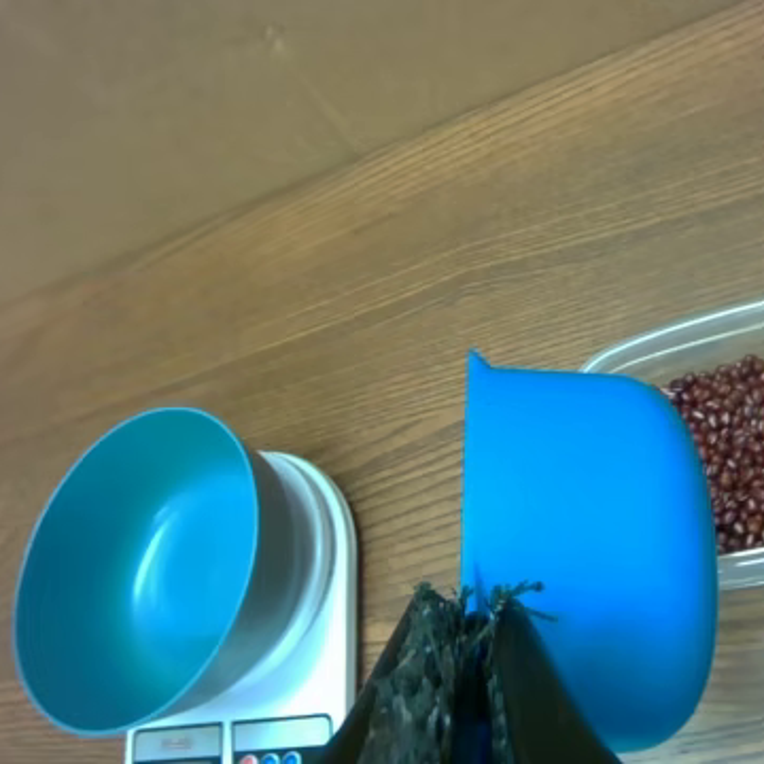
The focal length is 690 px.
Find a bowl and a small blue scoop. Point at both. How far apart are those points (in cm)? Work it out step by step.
Bowl: at (158, 595), depth ≈ 42.4 cm
Small blue scoop: at (586, 516), depth ≈ 10.4 cm
Offset across the image ≈ 24.5 cm
Depth offset = 42.4 − 10.4 = 32.0 cm
Straight-line distance = √(offset across the image² + depth offset²) = √(24.5² + 32.0²) = 40.3 cm
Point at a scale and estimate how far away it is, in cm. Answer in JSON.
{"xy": [270, 720], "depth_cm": 37.9}
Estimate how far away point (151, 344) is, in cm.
58.5
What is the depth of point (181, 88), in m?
0.51
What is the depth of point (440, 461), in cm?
42.6
